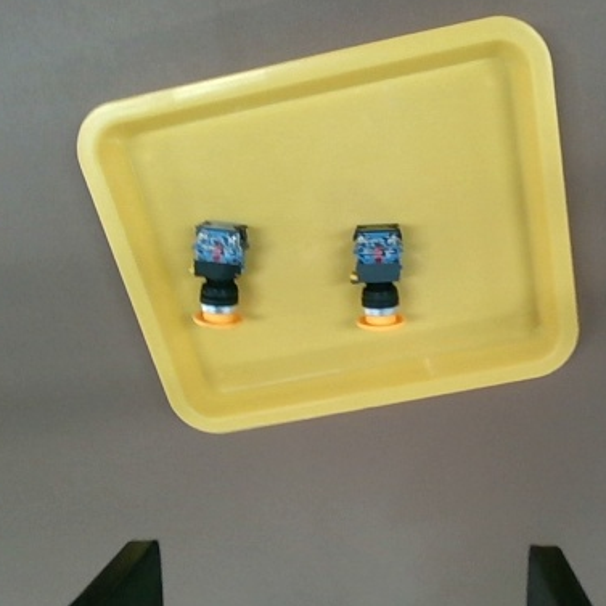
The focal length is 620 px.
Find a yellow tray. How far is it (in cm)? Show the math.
Location: (423, 132)
Endpoints: (124, 281), (563, 185)
Apparent span = √((563 - 124)² + (281 - 185)²) = 449 px
Real span ≈ 33.1 cm
Distance from the camera = focal length × real span / apparent span = 620 × 33.1 / 449 = 45.7 cm
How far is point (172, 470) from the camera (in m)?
0.567
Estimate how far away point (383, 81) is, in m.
0.441
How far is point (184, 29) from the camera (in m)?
0.430
